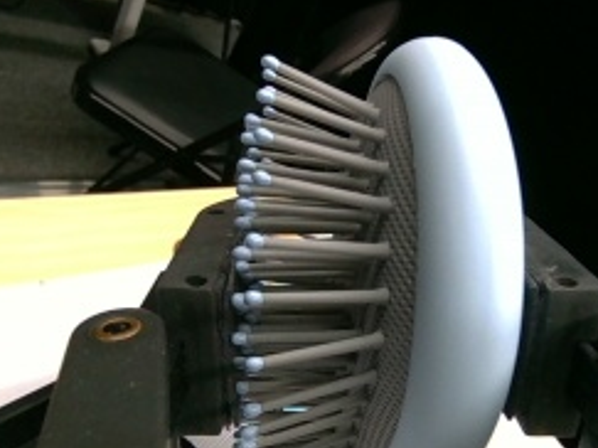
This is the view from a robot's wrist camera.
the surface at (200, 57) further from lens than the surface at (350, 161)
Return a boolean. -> true
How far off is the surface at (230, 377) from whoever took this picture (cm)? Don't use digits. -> nine centimetres
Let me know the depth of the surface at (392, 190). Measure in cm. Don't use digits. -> nine centimetres
